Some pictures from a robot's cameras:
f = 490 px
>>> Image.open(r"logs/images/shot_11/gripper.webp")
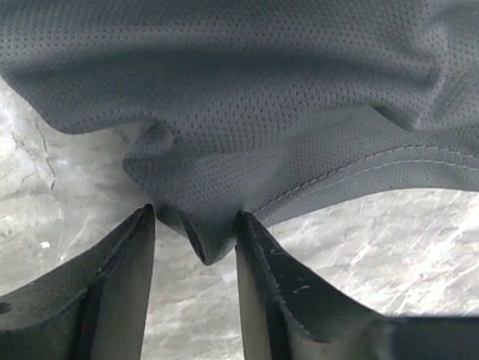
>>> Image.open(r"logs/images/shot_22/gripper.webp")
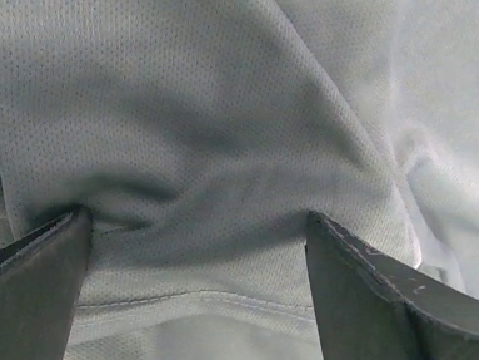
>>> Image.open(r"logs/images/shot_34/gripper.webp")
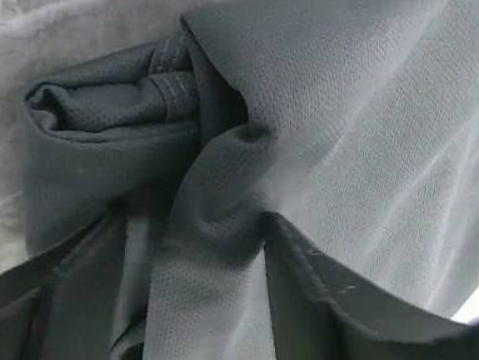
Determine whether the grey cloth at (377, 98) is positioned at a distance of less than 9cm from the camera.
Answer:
nope
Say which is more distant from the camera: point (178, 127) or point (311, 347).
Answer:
point (178, 127)
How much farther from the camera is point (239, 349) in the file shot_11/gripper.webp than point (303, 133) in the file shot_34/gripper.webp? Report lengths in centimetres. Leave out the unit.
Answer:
10
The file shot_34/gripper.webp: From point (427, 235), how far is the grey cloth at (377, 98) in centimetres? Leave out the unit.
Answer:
9
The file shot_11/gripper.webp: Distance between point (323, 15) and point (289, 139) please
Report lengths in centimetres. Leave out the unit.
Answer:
3
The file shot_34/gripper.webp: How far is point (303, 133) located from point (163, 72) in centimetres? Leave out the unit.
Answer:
4
